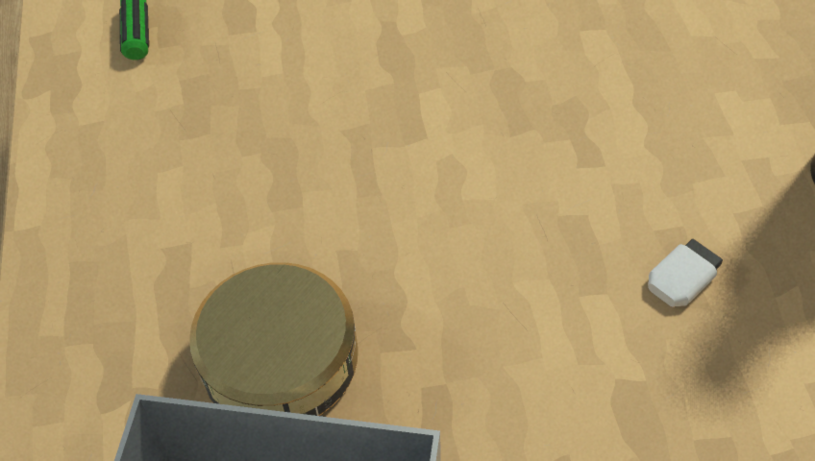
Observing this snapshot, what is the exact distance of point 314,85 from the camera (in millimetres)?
695

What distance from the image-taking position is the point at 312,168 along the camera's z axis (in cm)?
65.4

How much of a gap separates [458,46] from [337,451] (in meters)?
0.313

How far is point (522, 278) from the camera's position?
1.976ft

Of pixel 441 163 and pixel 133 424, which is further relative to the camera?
pixel 441 163

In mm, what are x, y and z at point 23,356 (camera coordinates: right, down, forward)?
(-209, 69, 584)

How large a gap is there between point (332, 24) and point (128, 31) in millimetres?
135

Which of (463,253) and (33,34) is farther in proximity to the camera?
(33,34)

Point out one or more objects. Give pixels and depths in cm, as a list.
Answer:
- plug (683, 274): 58.7 cm

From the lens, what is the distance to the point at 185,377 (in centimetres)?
57.3

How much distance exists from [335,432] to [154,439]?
9.4 cm

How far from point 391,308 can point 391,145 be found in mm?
119

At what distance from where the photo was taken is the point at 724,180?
638mm

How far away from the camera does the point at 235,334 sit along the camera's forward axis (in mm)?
546

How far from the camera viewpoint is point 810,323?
22.79 inches

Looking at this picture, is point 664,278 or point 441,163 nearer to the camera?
point 664,278

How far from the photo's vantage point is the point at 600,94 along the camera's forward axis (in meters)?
0.682

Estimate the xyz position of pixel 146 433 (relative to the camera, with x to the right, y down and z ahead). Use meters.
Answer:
(-0.123, 0.096, 0.505)
